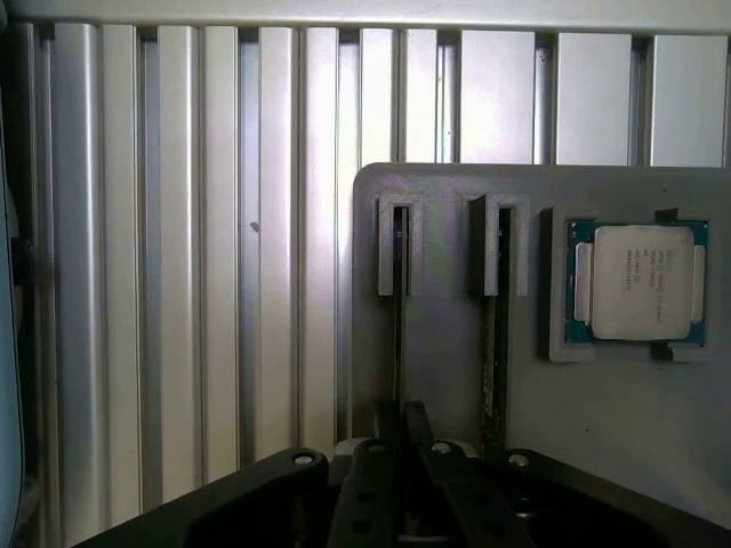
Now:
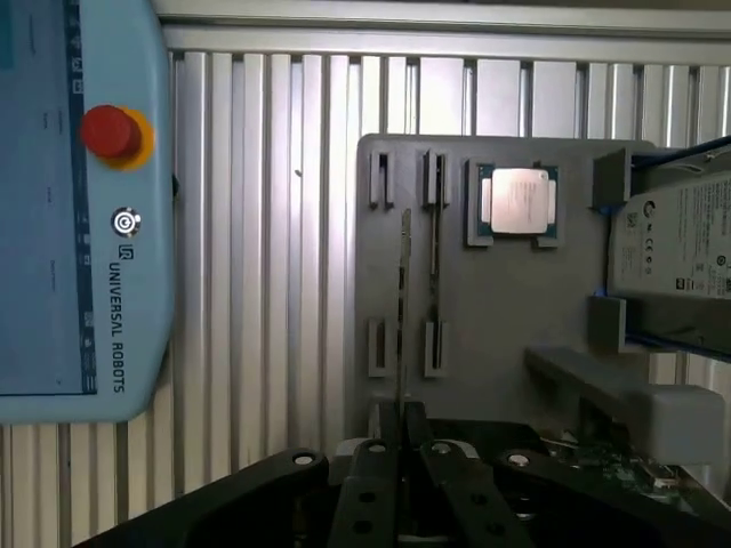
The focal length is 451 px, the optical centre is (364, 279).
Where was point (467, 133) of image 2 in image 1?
[540, 156]
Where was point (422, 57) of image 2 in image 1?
[464, 30]
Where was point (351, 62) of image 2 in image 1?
[342, 38]
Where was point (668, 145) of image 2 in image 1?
out of view
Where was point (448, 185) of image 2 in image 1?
[519, 261]
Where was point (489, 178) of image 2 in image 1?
[588, 244]
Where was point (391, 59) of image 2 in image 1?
[411, 34]
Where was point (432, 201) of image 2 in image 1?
[491, 292]
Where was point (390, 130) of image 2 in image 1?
[409, 154]
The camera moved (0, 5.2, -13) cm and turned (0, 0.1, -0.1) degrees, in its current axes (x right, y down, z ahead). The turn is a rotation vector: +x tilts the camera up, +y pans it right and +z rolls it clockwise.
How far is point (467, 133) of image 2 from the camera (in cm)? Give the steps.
Match in image 1: (540, 156)
Lens distortion: small
Without the rotation = (540, 156) rotated by (0, -0.1, 0.1) degrees = (539, 156)
Shift in x = 539 − 467 = 72 px
Pixels from centre = 539 − 364 = 175 px
Depth = (focal length × move right − pixels from centre × move ahead) / shift = (451 × 0 − 175 × (-13)) / 72 = (0 − (-2275)) / 72 = 2275 / 72 = 31.6 cm
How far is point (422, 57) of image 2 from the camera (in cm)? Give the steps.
Match in image 1: (464, 30)
Lens distortion: small
Without the rotation = (464, 30) rotated by (0, -0.1, 0.1) degrees = (464, 30)
Shift in x = 464 − 422 = 42 px
Pixels from centre = 464 − 364 = 100 px
Depth = (focal length × move right − pixels from centre × move ahead) / shift = (451 × 0 − 100 × (-13)) / 42 = (0 − (-1300)) / 42 = 1300 / 42 = 31.0 cm
